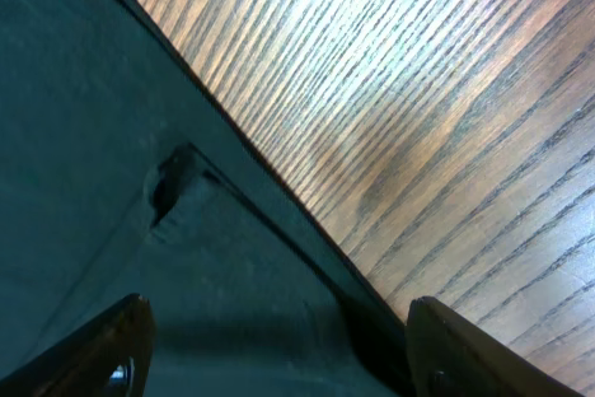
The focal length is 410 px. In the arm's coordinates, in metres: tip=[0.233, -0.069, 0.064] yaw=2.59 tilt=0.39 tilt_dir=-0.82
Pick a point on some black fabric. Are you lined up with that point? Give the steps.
Black fabric: pixel (76, 187)
Spot straight below the gripper: (349, 200)
Error right in the image ≈ -0.146 m
Error up in the image ≈ -0.018 m, ignoring height (the point only appears above the landing spot because of the viewpoint)
Image right, in the arm's axes = (cos(yaw), sin(yaw)) = (cos(2.59), sin(2.59)) = (-0.852, 0.524)
Image up, in the arm's axes = (-sin(yaw), cos(yaw)) = (-0.524, -0.852)
Move = error right · image right + error up · image up = -0.146 · (-0.852, 0.524) + (-0.018) · (-0.524, -0.852) = (0.134, -0.061) m
New position = tip + move = (0.233, -0.069) + (0.134, -0.061) = (0.367, -0.130) m
Length of the move = √(0.134² + (-0.061)²) = 0.147 m
Lined up (within 0.02 m)? 0.147 ≥ 0.02, so no
